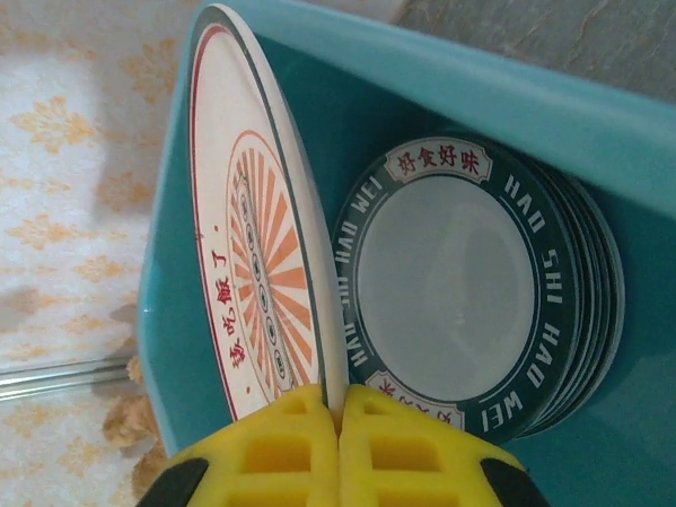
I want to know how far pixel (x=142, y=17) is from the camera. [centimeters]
Measured from the camera, pixel (x=142, y=17) is 30.1 centimeters away.
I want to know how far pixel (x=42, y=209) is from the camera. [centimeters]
Measured from the camera, pixel (x=42, y=209) is 41.7 centimeters away.
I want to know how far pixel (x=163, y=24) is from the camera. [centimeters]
Measured from the camera, pixel (x=163, y=24) is 31.0 centimeters away.
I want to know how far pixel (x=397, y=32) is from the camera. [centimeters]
Measured from the camera, pixel (x=397, y=32) is 10.3 centimeters away.
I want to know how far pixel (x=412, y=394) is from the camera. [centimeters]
Measured from the camera, pixel (x=412, y=394) is 28.9 centimeters away.
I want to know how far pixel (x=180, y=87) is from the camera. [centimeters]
Measured from the camera, pixel (x=180, y=87) is 21.9 centimeters away.
